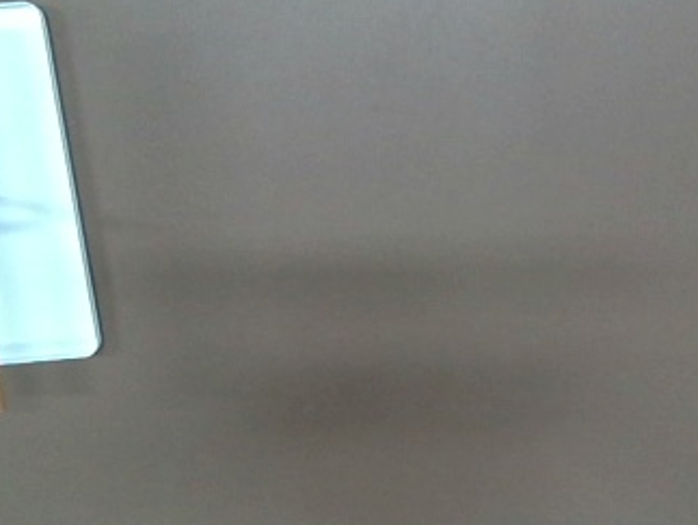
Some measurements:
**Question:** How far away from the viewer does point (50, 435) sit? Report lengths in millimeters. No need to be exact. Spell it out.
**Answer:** Six hundred thirty-three millimetres

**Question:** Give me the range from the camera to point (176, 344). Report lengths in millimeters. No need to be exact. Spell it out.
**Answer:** Six hundred eleven millimetres

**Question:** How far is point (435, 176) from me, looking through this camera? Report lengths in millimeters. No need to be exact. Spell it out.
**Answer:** Five hundred seventy-four millimetres

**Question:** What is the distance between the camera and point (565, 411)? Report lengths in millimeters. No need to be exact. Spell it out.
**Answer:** Six hundred five millimetres

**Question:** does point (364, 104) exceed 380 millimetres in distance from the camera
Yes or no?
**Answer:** Yes

